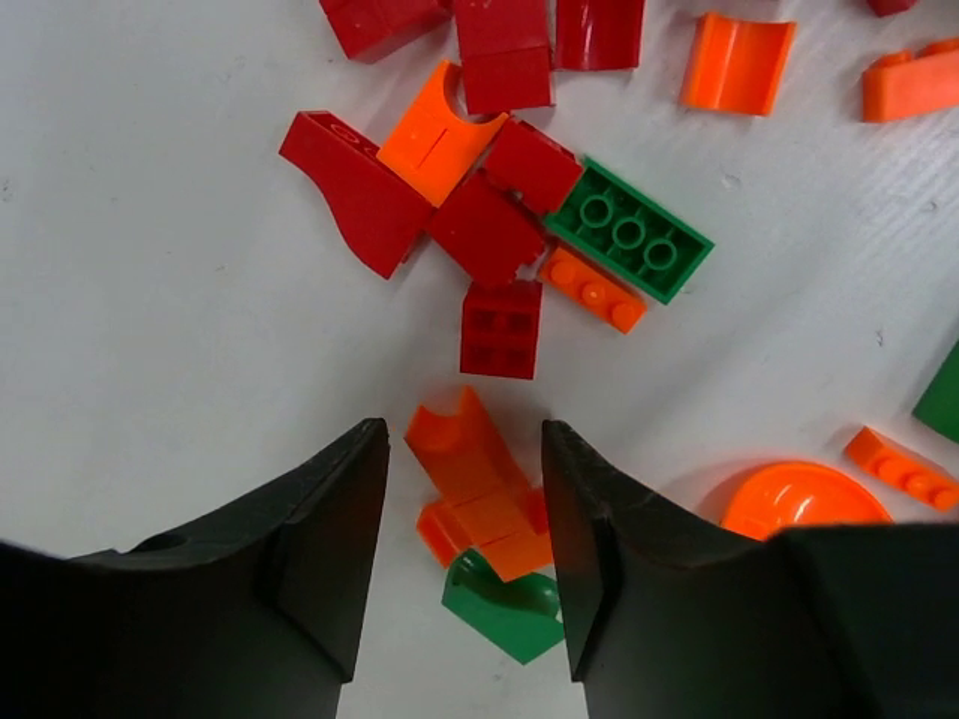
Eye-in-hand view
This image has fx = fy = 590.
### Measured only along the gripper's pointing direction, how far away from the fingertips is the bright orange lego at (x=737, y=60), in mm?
31 mm.

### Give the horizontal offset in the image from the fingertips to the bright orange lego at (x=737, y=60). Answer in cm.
5.3 cm to the right.

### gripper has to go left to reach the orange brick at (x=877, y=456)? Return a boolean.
False

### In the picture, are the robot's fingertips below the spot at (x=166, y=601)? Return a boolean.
False.

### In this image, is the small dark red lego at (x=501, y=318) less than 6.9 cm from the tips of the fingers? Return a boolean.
True

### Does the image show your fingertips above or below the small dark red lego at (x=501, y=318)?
Below.

